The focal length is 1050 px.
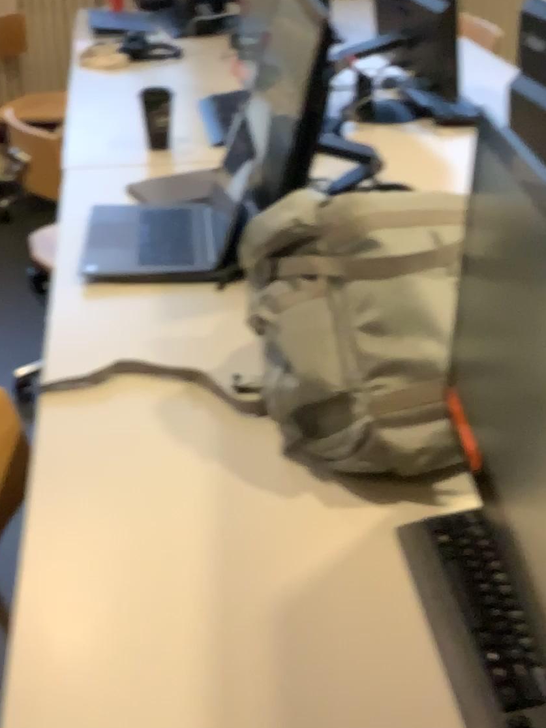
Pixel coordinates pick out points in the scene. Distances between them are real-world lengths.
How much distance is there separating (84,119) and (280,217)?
1514mm

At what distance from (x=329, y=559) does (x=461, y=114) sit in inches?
67.0

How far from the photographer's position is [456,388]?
4.32 ft

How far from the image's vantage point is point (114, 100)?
2877 millimetres

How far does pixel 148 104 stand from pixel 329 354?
150 cm

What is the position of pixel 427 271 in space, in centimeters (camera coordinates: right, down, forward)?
(20, -12, 136)

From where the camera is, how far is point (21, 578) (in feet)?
3.91

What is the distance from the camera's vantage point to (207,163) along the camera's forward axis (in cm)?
254

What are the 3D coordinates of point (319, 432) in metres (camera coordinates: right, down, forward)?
(0.06, 0.09, 1.33)

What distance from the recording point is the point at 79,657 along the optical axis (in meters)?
1.07

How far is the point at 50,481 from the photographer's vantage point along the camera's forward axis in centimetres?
134

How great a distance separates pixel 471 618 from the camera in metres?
1.08

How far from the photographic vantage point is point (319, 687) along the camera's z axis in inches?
40.6

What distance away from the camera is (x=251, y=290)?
1437mm

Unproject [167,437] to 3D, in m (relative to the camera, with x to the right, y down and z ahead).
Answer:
(-0.14, 0.10, 1.43)

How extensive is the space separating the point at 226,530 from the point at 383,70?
226cm
